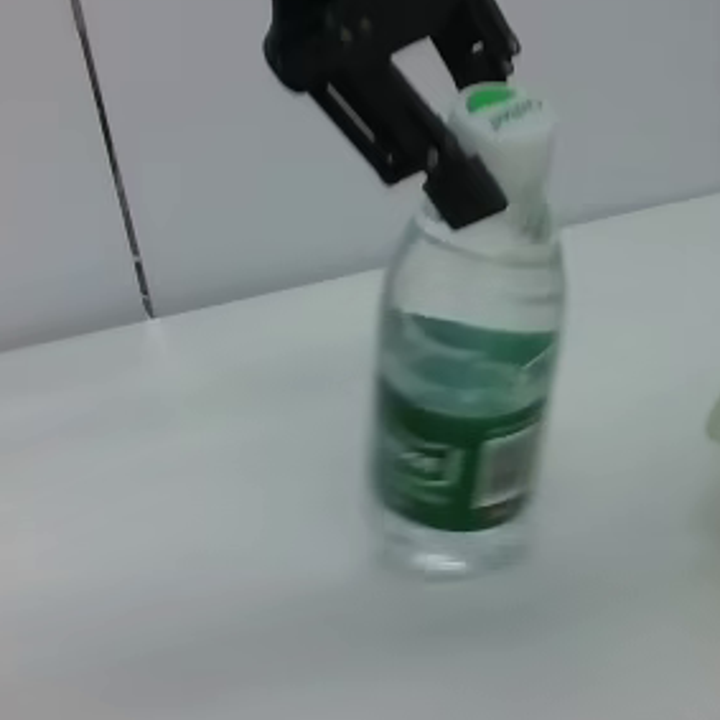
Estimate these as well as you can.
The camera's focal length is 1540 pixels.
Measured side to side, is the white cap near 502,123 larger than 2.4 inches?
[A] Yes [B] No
B
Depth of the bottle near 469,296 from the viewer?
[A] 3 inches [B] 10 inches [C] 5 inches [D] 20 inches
D
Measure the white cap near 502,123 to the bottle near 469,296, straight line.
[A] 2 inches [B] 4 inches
A
